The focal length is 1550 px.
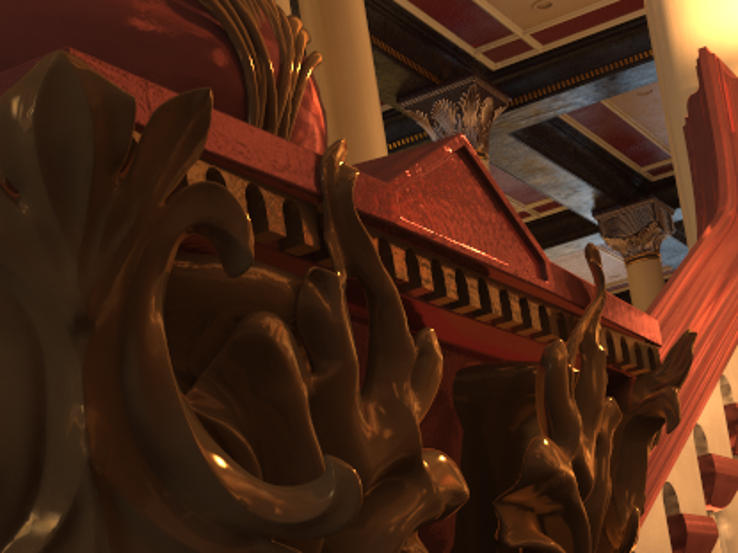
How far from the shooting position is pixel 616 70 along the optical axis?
40.4 feet

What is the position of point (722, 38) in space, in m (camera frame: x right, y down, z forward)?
(0.51, -0.34, 2.31)

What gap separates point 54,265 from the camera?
0.42m

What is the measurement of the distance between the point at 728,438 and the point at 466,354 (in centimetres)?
100

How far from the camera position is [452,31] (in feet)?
39.0

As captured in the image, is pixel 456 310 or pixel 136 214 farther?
pixel 456 310

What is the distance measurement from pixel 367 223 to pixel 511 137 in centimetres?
1284

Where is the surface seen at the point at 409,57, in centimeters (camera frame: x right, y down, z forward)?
(28, -156, 1166)

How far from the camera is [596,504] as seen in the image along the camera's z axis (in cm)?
70

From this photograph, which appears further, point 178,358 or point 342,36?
point 342,36

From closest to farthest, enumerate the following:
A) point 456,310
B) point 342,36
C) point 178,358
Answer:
point 178,358, point 456,310, point 342,36

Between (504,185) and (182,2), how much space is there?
14.8 meters

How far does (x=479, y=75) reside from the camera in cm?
1190

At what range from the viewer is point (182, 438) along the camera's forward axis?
442 millimetres

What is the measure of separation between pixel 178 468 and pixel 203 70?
0.24 metres

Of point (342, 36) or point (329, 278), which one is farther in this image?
point (342, 36)

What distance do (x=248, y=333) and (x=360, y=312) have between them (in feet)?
0.40

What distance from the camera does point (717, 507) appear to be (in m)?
1.56

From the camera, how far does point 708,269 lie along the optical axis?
1.85m

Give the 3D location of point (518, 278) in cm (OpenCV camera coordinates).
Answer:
(6, 0, 65)

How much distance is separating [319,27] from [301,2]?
0.22 meters

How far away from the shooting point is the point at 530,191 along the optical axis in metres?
15.6

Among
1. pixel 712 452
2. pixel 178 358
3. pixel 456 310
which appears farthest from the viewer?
pixel 712 452
